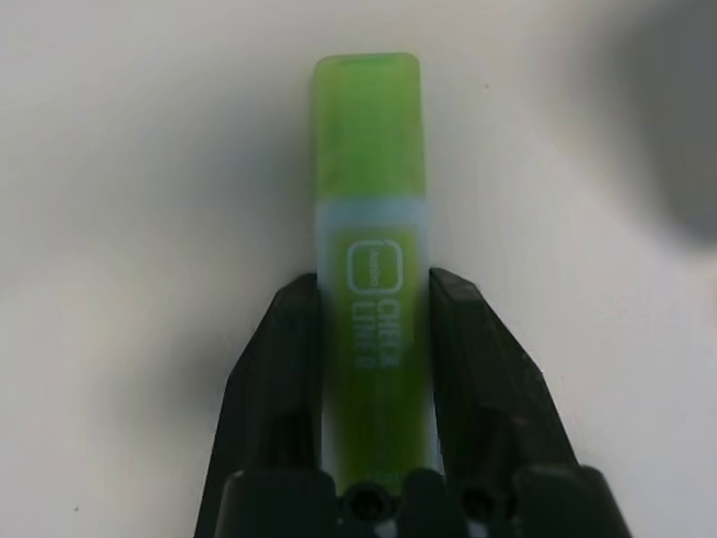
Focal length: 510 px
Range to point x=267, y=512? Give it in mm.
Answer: 58mm
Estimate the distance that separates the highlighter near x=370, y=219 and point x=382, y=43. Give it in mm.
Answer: 47mm
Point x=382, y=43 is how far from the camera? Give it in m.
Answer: 0.122m
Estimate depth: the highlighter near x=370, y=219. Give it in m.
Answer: 0.107m
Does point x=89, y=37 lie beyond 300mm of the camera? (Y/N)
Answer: N
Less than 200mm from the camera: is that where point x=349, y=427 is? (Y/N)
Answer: Y
